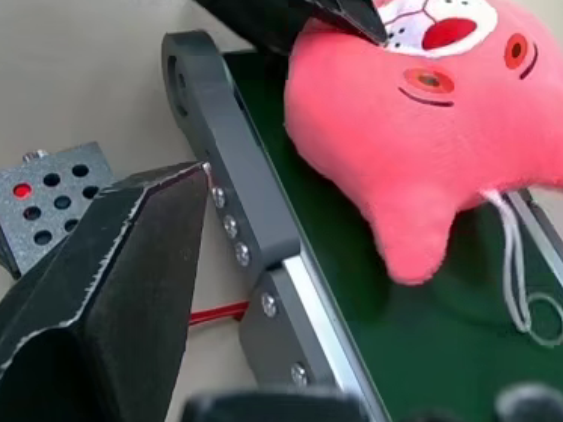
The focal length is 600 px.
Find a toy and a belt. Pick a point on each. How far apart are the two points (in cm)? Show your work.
Toy: at (435, 106), depth ≈ 17.7 cm
Belt: at (435, 318), depth ≈ 18.2 cm
Gap in the image plane ≈ 6.5 cm
Depth gap = 18.2 - 17.7 = 0.5 cm
Total distance = √(gap in the image plane² + depth gap²) = √(6.5² + 0.5²) = 6.5 cm
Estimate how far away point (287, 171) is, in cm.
19.3
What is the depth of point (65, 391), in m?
0.059
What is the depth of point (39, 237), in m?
0.185
